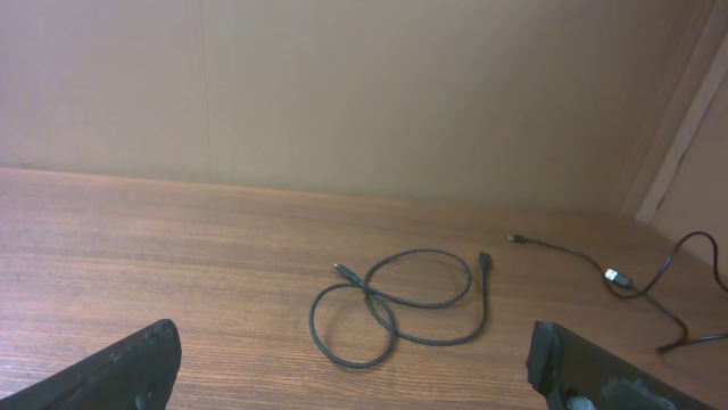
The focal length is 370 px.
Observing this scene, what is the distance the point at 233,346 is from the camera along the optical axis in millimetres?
322

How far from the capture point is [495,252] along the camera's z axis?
509 millimetres

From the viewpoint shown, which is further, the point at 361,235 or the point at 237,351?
the point at 361,235

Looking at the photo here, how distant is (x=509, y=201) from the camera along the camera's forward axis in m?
0.66

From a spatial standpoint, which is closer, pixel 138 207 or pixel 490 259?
pixel 490 259

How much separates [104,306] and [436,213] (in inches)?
17.87

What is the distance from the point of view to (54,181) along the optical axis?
581 mm

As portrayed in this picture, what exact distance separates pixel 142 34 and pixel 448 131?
19.33 inches

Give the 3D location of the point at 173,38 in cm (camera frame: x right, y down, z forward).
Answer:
(-27.8, -24.7, 54.5)

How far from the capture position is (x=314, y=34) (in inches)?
21.43

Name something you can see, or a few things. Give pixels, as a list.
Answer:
- looped cable [394, 324]

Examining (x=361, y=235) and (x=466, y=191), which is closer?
(x=361, y=235)

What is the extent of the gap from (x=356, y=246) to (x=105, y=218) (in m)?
0.34

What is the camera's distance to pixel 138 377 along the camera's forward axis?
0.08 m

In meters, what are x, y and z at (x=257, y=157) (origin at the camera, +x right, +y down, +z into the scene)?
(-0.174, -0.078, 0.624)

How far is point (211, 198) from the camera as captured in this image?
578 millimetres

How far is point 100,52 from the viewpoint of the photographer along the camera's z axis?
0.55 meters

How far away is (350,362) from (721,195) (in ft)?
1.94
